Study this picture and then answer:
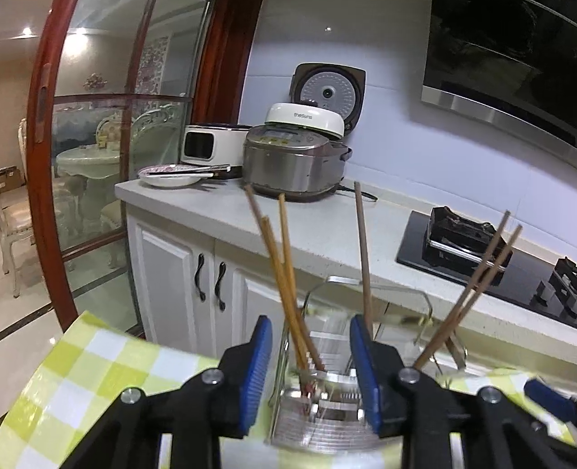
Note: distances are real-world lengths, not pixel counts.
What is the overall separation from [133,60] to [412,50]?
3.119ft

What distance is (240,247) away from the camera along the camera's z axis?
0.56 m

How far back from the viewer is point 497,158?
0.72m

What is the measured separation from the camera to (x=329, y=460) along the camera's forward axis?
8.49 inches

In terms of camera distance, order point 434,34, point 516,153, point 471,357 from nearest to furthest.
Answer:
point 471,357
point 434,34
point 516,153

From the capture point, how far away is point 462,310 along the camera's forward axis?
0.671 ft

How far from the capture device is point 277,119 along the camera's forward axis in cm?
68.1

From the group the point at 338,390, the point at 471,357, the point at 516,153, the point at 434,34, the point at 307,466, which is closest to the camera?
the point at 338,390

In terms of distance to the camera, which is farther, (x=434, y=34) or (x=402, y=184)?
(x=402, y=184)

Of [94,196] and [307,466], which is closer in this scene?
[307,466]

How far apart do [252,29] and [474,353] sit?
1.36 meters

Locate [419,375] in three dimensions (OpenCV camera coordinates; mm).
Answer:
(40, 43, 71)

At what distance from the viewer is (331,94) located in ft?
2.85

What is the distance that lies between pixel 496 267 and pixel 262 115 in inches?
42.59

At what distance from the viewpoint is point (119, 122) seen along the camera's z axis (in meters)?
0.78

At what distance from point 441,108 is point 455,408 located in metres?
0.97

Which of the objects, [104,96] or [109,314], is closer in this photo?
[104,96]

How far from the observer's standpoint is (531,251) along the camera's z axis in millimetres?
694

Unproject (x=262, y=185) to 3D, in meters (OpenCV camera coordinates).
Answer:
(-0.067, -0.126, 0.711)

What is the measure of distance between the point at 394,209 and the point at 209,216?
566mm

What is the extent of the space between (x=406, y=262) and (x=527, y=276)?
37.8 centimetres

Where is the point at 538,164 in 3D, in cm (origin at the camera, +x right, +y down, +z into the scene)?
(83.7, -26.2, 63.8)

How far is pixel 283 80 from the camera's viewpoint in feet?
3.29
